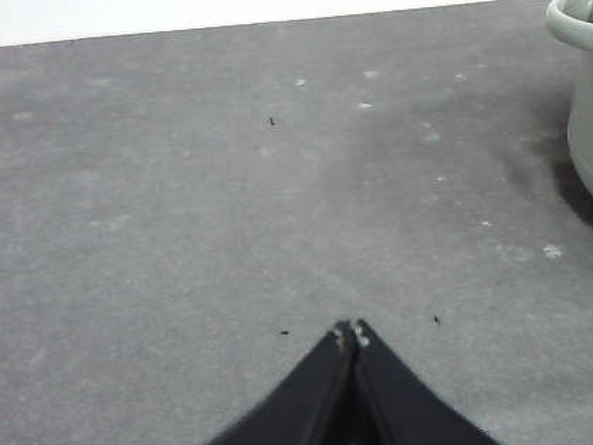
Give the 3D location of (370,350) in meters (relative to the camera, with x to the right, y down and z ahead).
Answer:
(0.013, 0.023, 0.115)

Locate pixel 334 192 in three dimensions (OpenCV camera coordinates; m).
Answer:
(0.025, -0.020, 0.420)

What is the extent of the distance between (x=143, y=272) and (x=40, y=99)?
0.309 m

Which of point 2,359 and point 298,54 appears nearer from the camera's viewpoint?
point 2,359

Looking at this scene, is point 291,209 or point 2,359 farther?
point 291,209

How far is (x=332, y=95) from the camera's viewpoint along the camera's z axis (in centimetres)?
55.3

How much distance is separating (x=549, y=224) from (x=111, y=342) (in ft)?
0.807

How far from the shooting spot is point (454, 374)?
0.279 meters

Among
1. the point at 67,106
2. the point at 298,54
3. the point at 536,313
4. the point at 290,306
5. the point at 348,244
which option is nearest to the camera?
the point at 536,313

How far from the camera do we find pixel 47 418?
0.285m

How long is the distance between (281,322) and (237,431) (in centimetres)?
23.0

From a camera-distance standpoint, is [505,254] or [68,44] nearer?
[505,254]

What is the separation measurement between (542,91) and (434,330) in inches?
12.02

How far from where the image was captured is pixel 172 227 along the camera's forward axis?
401mm

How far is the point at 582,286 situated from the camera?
1.037 feet

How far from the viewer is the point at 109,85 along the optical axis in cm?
61.7

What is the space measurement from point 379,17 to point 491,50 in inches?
6.46

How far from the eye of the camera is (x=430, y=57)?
0.610 metres

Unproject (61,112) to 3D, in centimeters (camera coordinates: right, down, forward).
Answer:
(-20.0, -9.5, 57.2)

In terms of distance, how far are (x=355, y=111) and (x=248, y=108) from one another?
90 mm

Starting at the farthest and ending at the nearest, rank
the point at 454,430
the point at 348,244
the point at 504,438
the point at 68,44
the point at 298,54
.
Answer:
the point at 68,44 > the point at 298,54 > the point at 348,244 > the point at 504,438 > the point at 454,430

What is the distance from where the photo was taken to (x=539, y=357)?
280 millimetres

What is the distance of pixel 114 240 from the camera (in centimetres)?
39.5
